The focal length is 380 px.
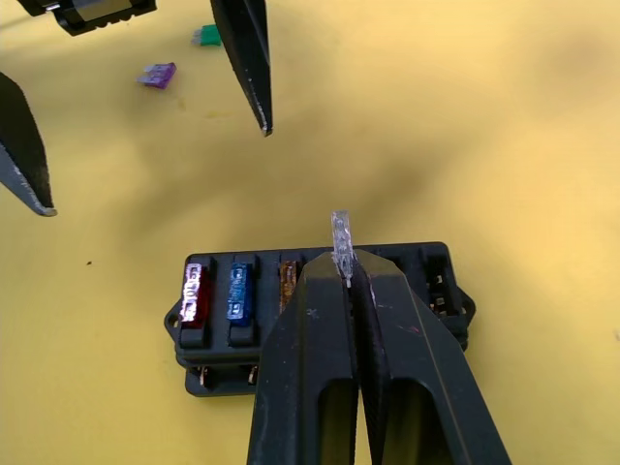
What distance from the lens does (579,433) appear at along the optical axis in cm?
12.0

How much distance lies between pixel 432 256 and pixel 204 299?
0.077m

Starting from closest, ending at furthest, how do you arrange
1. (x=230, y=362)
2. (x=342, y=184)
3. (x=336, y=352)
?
(x=336, y=352) < (x=230, y=362) < (x=342, y=184)

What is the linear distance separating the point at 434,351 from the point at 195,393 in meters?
0.096

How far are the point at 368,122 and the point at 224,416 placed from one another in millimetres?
148

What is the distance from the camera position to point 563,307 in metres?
0.140

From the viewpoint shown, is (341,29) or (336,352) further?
(341,29)

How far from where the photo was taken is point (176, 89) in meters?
0.217

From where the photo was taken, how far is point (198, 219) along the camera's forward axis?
0.171 metres

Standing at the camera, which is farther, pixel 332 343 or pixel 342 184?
pixel 342 184

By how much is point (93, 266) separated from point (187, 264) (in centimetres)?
5.9

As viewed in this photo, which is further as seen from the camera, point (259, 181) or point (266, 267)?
point (259, 181)

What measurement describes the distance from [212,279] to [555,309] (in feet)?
0.414

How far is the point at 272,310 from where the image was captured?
0.123m

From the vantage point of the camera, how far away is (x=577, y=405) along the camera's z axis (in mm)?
124

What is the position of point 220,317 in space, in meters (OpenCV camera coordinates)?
(-0.029, 0.028, 0.123)

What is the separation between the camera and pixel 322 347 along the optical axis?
2.41 inches

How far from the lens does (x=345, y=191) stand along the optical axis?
0.571 ft

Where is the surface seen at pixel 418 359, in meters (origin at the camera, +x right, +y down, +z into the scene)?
(0.018, 0.021, 0.061)

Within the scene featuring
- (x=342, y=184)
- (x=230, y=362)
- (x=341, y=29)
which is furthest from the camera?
(x=341, y=29)

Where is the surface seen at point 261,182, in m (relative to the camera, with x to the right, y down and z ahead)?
(-0.022, -0.022, 0.179)

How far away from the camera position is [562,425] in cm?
12.1

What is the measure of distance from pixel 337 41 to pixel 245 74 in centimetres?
12.3
